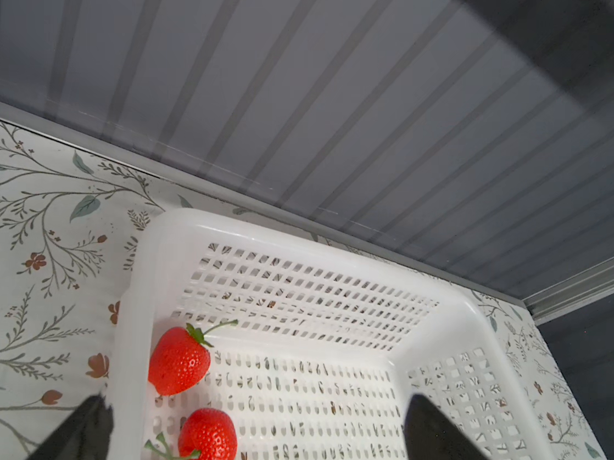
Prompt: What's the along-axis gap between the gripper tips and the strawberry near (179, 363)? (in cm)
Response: 11.8

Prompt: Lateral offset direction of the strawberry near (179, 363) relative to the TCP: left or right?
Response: left

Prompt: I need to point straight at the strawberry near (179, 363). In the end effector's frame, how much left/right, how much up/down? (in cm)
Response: 5.1 left, then 11.8 down

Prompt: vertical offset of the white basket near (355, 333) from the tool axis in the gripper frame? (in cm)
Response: 17.1 down

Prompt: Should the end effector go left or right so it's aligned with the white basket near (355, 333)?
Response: right

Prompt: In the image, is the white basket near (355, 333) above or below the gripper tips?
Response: above

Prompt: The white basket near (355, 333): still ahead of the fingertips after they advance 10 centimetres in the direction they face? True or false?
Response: true

